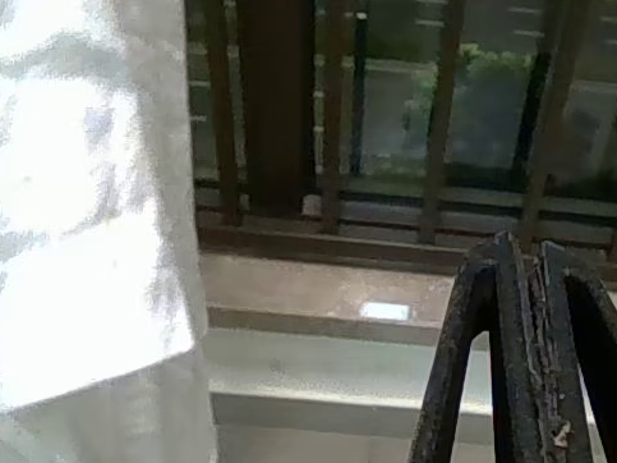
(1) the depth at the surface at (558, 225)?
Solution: 107.2 centimetres
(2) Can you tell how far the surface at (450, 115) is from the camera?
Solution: 96.8 centimetres
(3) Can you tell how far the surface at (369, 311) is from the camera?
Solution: 104.7 centimetres
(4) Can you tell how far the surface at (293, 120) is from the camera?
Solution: 101.4 centimetres
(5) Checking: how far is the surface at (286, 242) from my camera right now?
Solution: 108.6 centimetres
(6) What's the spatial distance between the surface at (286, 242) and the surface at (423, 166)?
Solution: 20.1 centimetres
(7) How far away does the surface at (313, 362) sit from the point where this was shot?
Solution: 115.6 centimetres
